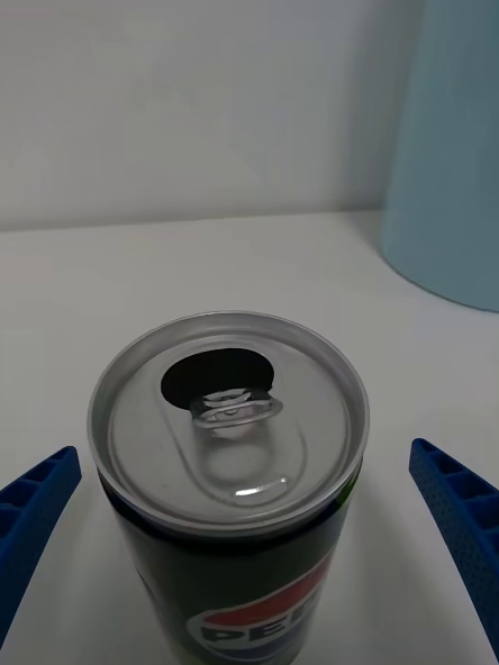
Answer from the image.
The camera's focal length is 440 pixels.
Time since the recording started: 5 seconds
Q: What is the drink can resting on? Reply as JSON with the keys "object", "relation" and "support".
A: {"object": "drink can", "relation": "on", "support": "white surface"}
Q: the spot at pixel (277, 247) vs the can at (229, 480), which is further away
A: The spot at pixel (277, 247).
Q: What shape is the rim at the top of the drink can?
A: Round
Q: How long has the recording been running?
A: 5 seconds
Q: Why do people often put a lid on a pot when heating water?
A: A lid keeps heat in, so the water boils sooner.
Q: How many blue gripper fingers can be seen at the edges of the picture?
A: Two
